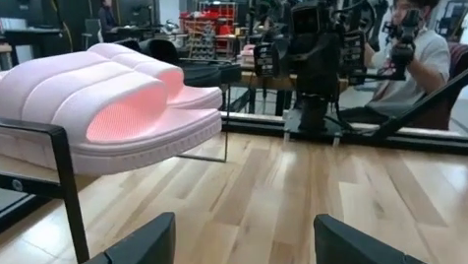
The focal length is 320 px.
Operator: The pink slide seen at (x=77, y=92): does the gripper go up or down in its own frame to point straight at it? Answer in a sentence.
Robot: To aim directly at the pink slide seen at (x=77, y=92), the end effector must shift, in its own frame, up.
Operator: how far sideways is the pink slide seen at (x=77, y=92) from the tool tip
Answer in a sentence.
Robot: The sideways correction needed to align the end effector with the pink slide seen at (x=77, y=92) is 9.9 cm left.
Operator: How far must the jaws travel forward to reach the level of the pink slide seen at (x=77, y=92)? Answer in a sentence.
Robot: Measured along the approach axis, the fingertips are short of the pink slide seen at (x=77, y=92) by 10.4 cm.
